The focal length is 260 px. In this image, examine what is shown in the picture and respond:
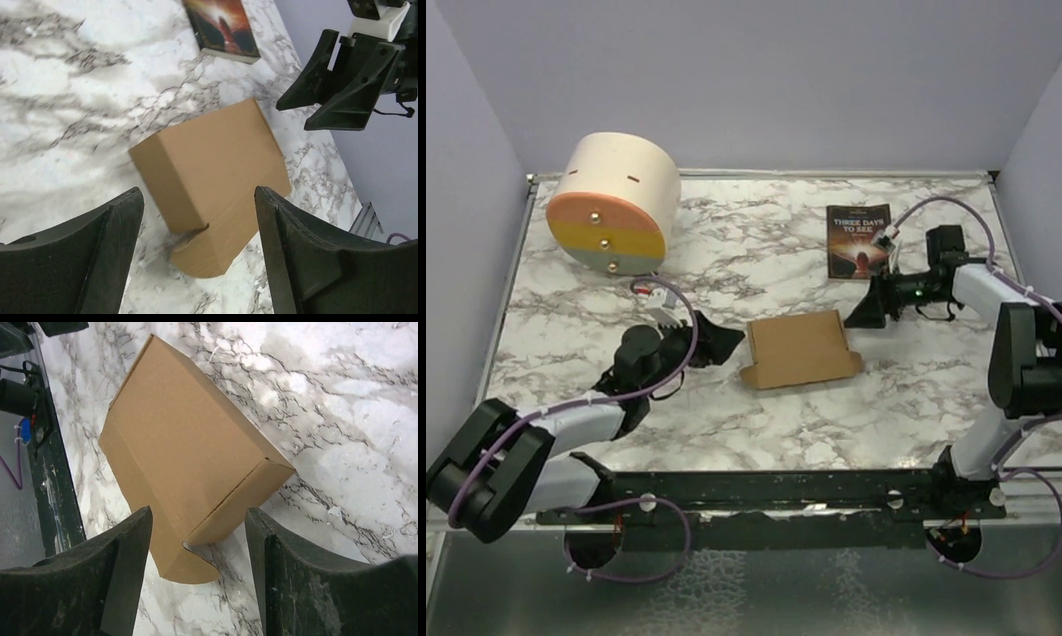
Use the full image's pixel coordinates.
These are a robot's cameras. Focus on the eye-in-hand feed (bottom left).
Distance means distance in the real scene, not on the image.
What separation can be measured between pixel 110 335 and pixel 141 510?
0.37 m

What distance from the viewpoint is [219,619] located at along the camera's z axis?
23.1cm

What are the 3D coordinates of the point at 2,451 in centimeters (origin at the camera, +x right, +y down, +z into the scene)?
(-52.9, -7.4, 64.8)

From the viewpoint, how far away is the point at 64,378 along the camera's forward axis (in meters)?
0.48

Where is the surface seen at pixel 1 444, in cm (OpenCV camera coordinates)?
(-54.4, -9.4, 66.3)

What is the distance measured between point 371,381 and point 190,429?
0.13 metres

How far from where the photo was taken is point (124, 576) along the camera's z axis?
0.10 m

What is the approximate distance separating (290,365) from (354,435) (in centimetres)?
8.0

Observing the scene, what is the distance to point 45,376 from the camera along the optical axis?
0.54 metres

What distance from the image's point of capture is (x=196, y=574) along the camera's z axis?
0.687 feet

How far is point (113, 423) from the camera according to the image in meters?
0.27

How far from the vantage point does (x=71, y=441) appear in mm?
436

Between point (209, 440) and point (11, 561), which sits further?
point (11, 561)

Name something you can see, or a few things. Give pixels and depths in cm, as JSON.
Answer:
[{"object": "paper box", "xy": [190, 472], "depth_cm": 20.0}]

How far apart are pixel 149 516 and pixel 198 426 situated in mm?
88

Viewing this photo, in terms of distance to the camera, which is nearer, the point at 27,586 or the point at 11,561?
the point at 27,586

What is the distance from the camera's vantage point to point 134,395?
253 millimetres
